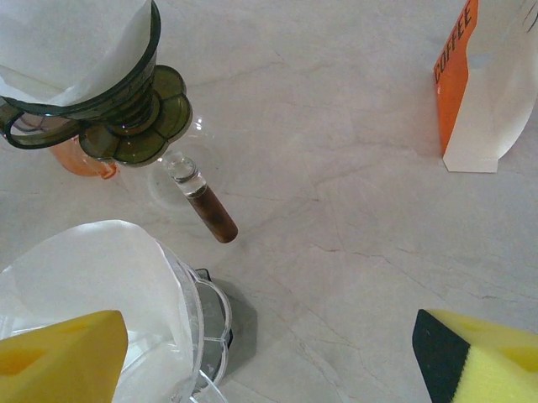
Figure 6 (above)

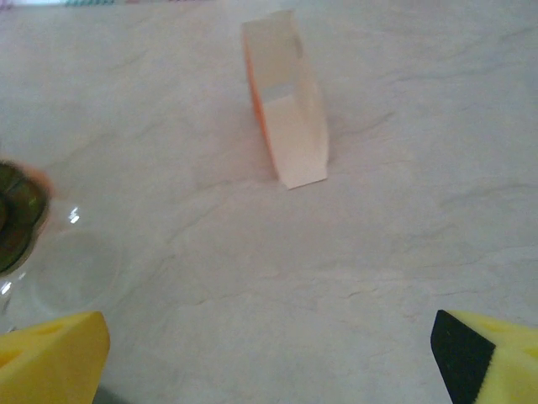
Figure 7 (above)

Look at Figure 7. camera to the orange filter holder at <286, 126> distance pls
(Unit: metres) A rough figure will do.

Depth: 0.39m.

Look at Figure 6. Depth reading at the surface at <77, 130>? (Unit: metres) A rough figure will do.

I'd say 0.22m.

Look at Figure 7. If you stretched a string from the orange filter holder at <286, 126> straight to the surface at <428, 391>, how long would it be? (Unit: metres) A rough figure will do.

The distance is about 0.29m.

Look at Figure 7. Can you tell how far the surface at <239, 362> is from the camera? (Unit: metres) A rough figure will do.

The depth is 0.28m.

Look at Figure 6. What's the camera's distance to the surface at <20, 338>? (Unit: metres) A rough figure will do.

About 0.07m.

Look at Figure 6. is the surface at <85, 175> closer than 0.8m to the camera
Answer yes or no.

Yes

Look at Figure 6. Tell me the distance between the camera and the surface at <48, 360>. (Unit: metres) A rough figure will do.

The camera is 0.06m from the surface at <48, 360>.

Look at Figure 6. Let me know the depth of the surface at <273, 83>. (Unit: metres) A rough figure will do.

Somewhere near 0.40m.

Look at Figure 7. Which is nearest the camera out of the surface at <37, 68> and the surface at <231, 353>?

The surface at <231, 353> is in front.

